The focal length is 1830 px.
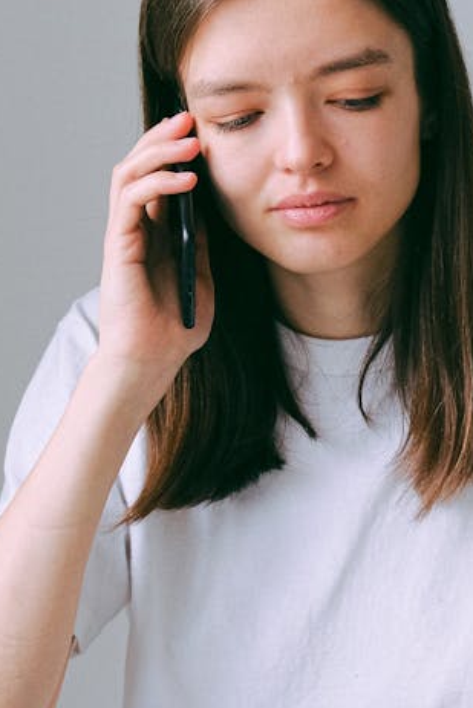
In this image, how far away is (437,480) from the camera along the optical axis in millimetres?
1493

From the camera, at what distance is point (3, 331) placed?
3.21 m

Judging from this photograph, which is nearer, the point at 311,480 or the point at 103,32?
the point at 311,480

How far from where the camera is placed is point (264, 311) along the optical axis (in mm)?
1622

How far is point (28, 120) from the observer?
321cm

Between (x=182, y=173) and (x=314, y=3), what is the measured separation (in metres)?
0.17

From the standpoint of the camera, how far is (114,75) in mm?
3169

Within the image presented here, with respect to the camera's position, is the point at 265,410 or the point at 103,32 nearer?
the point at 265,410

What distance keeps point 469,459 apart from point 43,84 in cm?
187

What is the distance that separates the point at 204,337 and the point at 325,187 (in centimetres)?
19

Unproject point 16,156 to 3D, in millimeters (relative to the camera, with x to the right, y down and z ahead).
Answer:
(-382, -342, 3212)

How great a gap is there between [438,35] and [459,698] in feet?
1.79

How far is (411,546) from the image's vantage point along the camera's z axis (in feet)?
4.97

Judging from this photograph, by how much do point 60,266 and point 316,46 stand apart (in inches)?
71.8

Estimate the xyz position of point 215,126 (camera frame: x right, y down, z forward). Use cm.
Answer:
(-2, -18, 146)

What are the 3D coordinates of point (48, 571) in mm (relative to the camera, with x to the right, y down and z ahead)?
(-144, 167, 1408)

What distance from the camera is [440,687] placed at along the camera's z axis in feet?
4.86

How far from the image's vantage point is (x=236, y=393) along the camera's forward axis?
157 centimetres

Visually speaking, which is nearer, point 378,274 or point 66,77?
point 378,274

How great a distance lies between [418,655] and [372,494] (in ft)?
0.46

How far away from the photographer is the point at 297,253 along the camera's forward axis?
1437 millimetres
